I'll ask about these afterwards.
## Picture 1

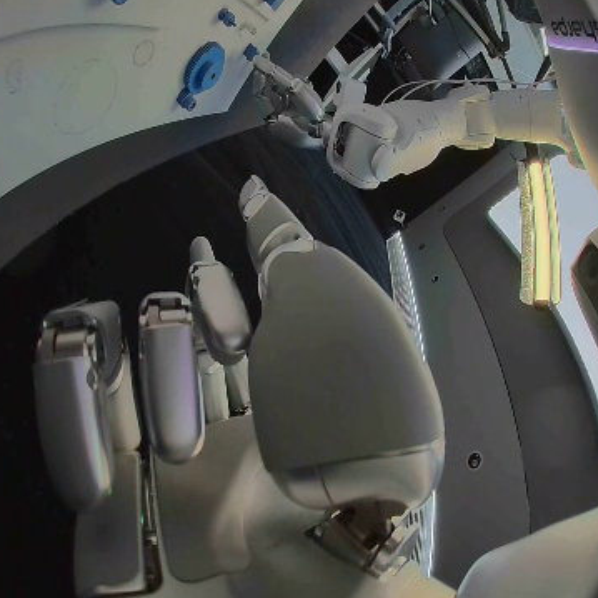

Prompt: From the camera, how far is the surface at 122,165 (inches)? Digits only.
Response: 8.5

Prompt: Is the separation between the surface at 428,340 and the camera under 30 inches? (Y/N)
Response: N

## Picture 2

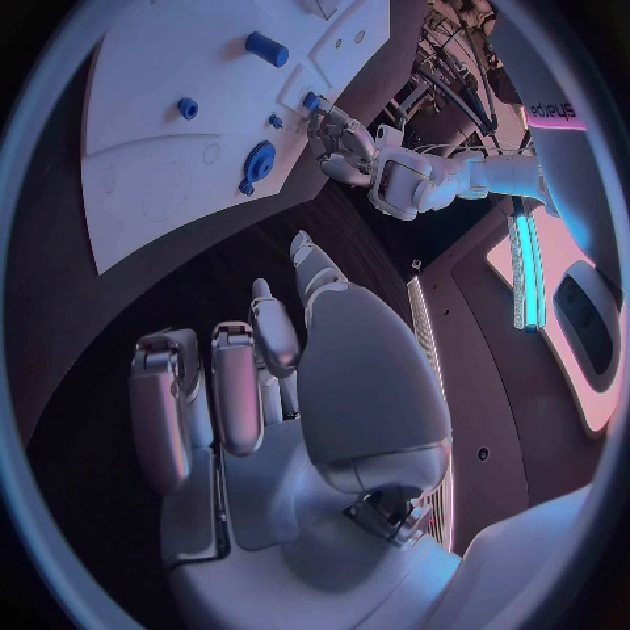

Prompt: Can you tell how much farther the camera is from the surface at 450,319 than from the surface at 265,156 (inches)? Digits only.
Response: 52.3

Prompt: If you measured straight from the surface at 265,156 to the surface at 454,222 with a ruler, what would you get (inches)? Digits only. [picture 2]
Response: 121.7

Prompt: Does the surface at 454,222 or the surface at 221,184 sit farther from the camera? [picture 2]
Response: surface at 454,222

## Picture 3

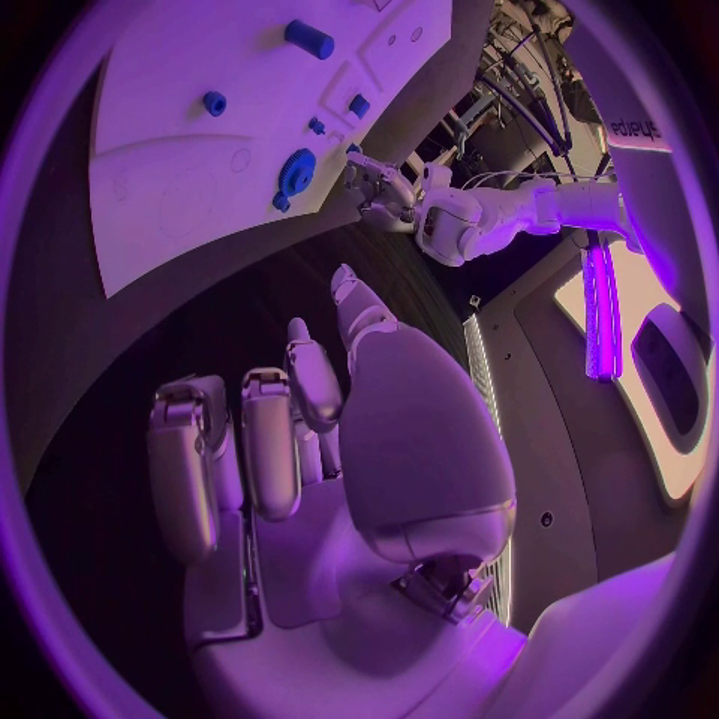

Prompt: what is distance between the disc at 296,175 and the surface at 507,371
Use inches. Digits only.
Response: 81.5

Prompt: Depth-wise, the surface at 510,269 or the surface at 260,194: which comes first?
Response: surface at 260,194

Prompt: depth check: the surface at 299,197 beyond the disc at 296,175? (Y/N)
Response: Y

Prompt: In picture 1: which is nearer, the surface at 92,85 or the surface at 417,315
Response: surface at 92,85

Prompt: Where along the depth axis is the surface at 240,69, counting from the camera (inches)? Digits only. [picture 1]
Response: 11.0

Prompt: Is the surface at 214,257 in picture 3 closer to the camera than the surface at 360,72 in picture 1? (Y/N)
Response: Y

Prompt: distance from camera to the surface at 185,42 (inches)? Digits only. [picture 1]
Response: 5.9

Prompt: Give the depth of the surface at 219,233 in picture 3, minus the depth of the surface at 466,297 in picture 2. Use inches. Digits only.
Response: -51.8

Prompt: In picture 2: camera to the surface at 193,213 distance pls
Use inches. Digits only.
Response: 7.9

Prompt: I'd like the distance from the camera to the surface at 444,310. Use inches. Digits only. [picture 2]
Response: 67.1

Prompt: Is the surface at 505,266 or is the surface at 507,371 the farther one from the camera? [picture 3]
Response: surface at 505,266

